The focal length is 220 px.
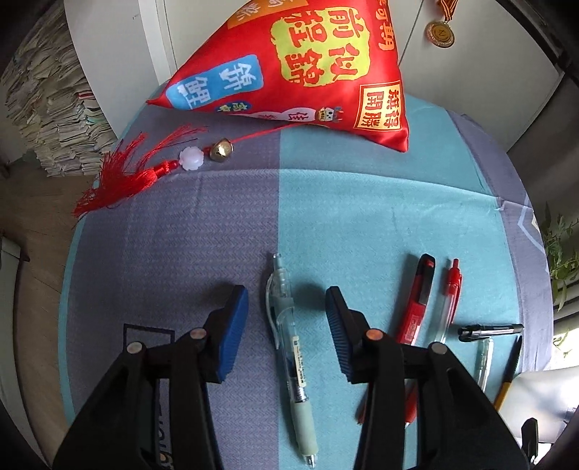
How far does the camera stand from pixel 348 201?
0.504 feet

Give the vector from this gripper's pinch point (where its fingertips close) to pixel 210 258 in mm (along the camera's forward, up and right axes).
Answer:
(0, 21, -49)

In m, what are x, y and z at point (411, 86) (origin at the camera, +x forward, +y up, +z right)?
(0.385, 0.362, 0.290)

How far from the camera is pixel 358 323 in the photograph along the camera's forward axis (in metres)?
0.087

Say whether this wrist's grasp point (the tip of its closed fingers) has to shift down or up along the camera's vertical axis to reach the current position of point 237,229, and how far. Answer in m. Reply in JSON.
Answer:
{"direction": "up", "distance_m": 0.039}

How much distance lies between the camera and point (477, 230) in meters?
0.157

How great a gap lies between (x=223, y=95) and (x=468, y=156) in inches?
11.16

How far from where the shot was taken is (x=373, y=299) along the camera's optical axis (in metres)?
0.129

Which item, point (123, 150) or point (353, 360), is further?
point (123, 150)

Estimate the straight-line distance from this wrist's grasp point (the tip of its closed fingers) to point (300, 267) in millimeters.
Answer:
18

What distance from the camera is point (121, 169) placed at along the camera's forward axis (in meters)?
0.149

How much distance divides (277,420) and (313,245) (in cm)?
11.2

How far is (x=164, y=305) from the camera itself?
11.6 centimetres

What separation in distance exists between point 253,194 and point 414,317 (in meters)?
0.134

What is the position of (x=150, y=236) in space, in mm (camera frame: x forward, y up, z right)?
(132, 0, -97)

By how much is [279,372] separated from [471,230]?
199 millimetres

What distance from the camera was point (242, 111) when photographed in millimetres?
136

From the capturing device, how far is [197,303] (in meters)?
0.119

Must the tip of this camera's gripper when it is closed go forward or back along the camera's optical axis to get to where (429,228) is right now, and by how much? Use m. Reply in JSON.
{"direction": "forward", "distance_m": 0.022}

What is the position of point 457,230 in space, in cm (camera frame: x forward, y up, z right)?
(15.5, 0.6, 14.7)

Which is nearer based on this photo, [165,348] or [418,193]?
[165,348]

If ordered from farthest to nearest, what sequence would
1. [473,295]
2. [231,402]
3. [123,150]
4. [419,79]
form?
[419,79], [123,150], [473,295], [231,402]

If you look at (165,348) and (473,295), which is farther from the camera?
(473,295)

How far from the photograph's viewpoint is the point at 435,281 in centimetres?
13.7

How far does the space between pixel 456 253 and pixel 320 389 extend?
14.8cm

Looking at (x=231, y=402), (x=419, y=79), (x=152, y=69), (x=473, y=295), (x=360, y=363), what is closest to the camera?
(x=360, y=363)

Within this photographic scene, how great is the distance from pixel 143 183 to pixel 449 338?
259 millimetres
